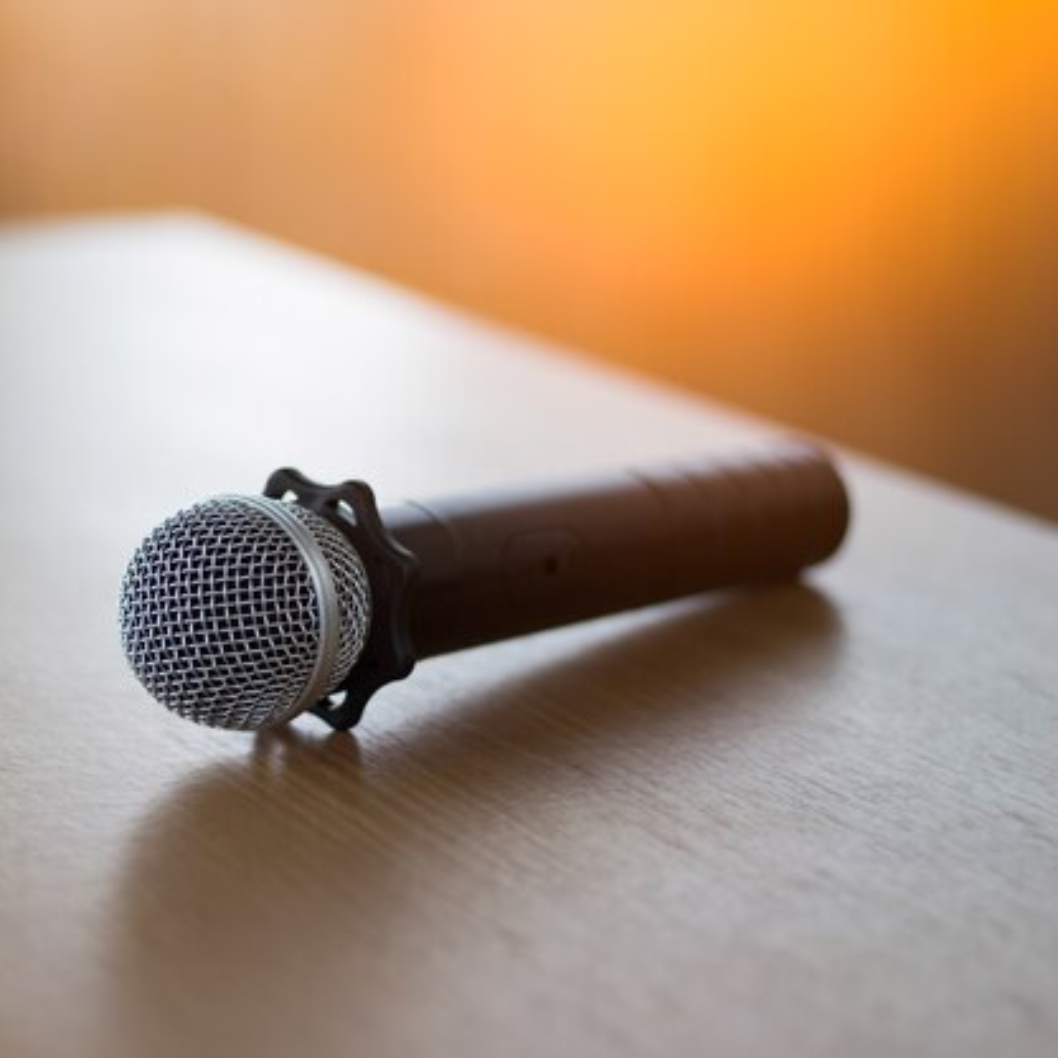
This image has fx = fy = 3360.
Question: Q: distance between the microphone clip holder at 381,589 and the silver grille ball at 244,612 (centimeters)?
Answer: 4.2 centimeters.

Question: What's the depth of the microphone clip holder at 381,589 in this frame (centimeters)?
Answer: 77.6 centimeters.

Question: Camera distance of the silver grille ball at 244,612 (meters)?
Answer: 0.749 meters.

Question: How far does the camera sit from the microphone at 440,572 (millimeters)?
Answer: 795 millimeters.

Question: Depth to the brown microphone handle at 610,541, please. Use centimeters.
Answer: 84.5 centimeters.

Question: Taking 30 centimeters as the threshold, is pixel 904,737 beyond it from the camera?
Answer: Yes.

